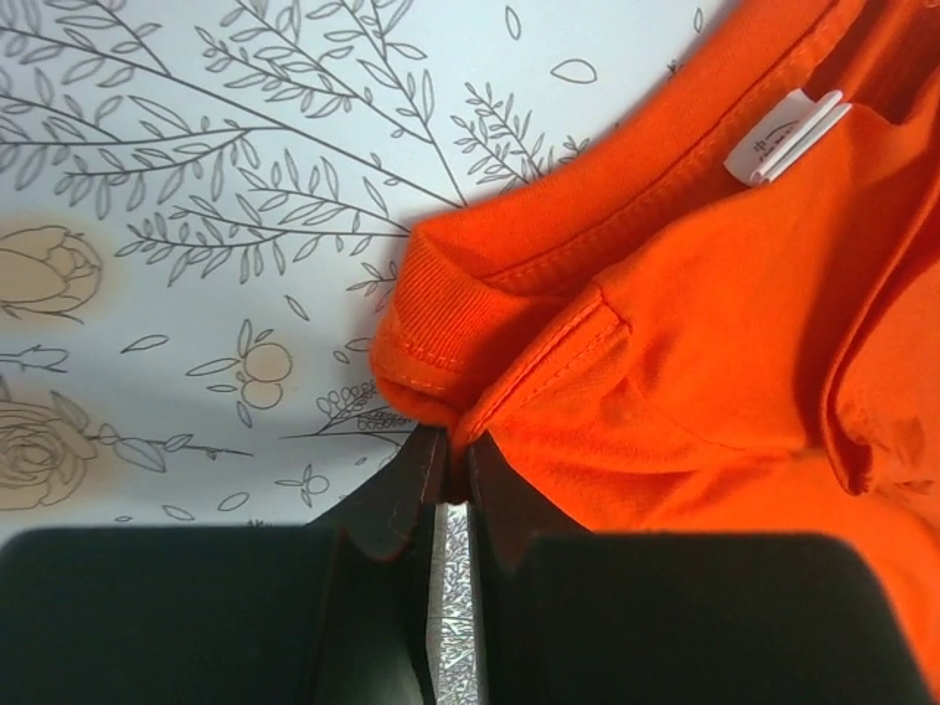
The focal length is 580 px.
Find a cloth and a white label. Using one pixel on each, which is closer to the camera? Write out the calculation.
Cloth: at (691, 351), depth ~ 15.8 cm
White label: at (798, 121), depth ~ 13.5 cm
Comparison: 13.5 < 15.8
Closer to the camera: white label
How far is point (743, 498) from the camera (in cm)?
20.2
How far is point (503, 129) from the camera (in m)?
0.124
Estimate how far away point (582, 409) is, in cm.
15.2
